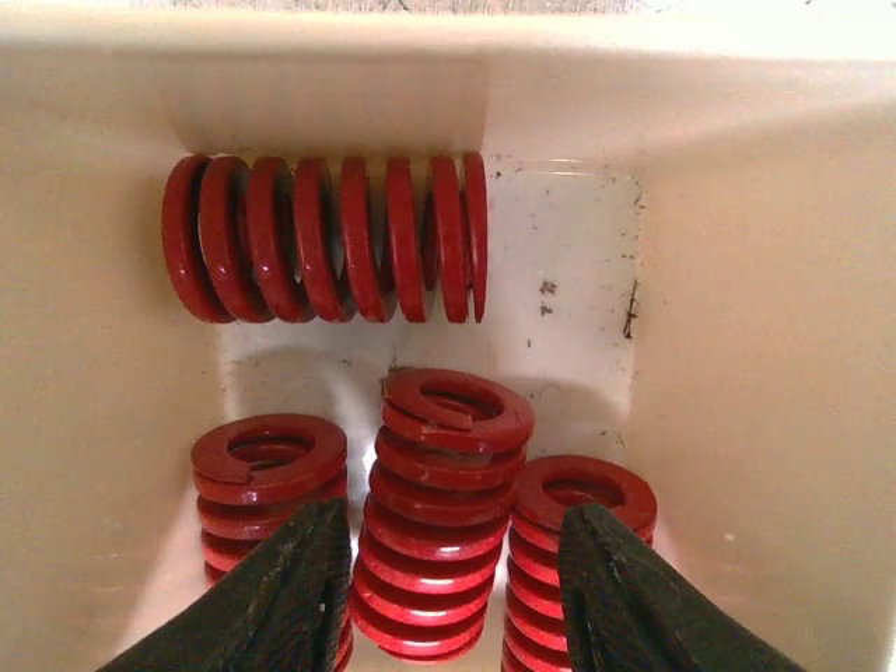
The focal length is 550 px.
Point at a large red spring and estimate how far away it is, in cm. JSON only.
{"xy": [455, 433], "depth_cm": 9.8}
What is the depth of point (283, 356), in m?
0.12
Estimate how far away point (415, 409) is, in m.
0.10
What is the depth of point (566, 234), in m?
0.12
